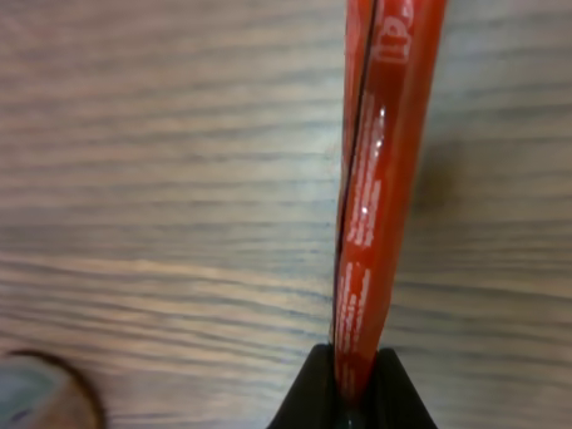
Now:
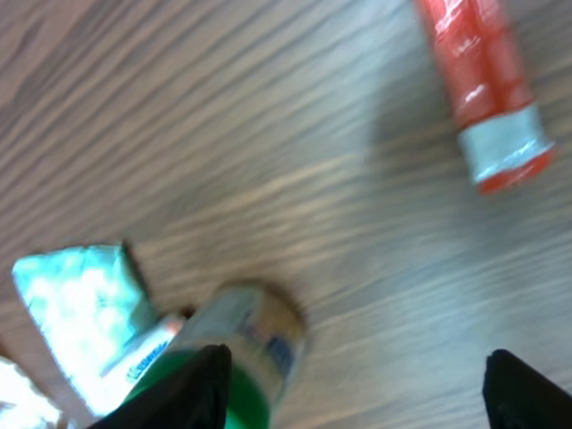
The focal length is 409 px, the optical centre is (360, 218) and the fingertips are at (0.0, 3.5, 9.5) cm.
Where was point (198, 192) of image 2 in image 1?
[38, 234]
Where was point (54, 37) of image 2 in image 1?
out of view
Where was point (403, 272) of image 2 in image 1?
[247, 423]
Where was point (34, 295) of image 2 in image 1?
out of view
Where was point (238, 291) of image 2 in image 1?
[37, 367]
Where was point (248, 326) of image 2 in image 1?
out of view
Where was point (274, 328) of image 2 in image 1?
out of view
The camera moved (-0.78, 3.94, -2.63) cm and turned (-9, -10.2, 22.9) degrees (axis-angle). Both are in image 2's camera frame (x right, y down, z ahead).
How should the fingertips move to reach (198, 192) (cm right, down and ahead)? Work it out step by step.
Match in image 1: (38, 234)
Lens distortion: small
Corrected for the turn = (38, 234) rotated by (9, 10.2, -22.9) degrees = (160, 269)
Shift in y = 269 - 192 = 77 px
Pixels from centre = 269 - 218 = 51 px
Depth = (focal length · move down - pixels from centre · move ahead) / shift = (409 · 3.94 - 51 · (-2.63)) / 77 = (1611.46 - (-134.13)) / 77 = 1745.59 / 77 = 22.7 cm
Right of the camera = (x - centre x) · depth / focal length = (198 - 360) · 22.7 / 409 = -9.0 cm
Down from the camera = (y - centre y) · depth / focal length = (192 - 218) · 22.7 / 409 = -1.4 cm
From the fingertips = (right, down, depth) - fingertips = (-9.0, -1.4, 22.7) - (0.0, 3.5, 9.5) = (-9.0, -4.9, 13.2) cm
Between the fingers? no
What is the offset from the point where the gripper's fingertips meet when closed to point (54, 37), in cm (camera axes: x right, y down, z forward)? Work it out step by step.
Match in image 1: out of view, so can't triangulate
Depth by eye ≈ 20.3 cm
Right of the camera ≈ -15.4 cm
Down from the camera ≈ -9.2 cm
From the fingertips = (right, down, depth) - fingertips = (-15.4, -9.2, 20.3) - (0.0, 3.5, 9.5) = (-15.4, -12.7, 10.8) cm
Between the fingers? no
